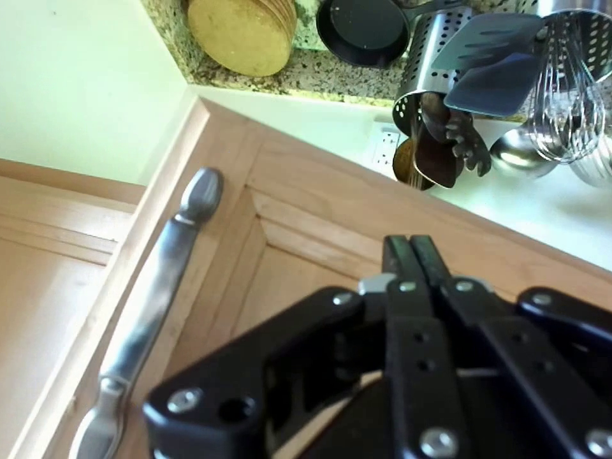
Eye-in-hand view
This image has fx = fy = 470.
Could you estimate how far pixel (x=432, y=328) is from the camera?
About 10.1 cm.
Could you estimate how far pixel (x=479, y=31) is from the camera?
About 46.5 cm.
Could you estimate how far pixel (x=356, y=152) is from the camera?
About 77.4 cm.
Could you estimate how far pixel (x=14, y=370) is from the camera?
About 37.1 cm.
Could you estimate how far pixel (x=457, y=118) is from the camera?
About 56.8 cm.
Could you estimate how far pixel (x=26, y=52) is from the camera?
About 60.3 cm.
